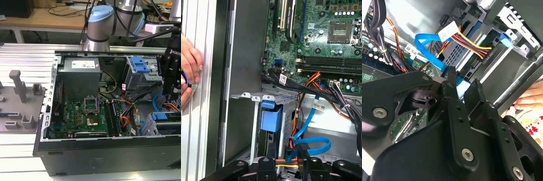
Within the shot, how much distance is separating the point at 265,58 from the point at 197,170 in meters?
0.401

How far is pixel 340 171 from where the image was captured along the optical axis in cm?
10.1

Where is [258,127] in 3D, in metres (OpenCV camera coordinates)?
(-0.018, 0.051, 0.212)

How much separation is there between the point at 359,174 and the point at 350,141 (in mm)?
245

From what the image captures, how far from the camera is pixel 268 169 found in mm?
98

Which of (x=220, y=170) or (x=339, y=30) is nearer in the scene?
(x=220, y=170)

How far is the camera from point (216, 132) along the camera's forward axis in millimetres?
210

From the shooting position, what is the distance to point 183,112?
474 millimetres

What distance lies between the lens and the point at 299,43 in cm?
32.0

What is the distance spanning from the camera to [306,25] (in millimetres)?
315

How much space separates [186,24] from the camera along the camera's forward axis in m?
0.460

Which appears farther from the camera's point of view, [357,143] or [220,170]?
[357,143]

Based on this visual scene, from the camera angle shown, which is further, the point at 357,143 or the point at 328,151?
the point at 328,151

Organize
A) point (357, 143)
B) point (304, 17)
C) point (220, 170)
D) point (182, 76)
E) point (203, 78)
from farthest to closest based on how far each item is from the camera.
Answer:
point (203, 78) → point (182, 76) → point (304, 17) → point (357, 143) → point (220, 170)

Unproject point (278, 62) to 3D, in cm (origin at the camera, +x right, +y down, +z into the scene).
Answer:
(1.6, -6.1, 33.3)

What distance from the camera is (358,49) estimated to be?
0.916ft

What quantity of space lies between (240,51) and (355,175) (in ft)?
0.706

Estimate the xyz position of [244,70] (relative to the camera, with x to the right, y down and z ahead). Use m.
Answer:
(-0.046, -0.035, 0.262)

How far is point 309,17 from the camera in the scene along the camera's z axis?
31.2cm

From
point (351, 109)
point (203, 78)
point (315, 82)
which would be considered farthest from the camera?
point (203, 78)

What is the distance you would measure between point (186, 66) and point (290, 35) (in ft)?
0.967

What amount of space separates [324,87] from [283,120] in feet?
0.369

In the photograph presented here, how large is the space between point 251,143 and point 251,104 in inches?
3.46
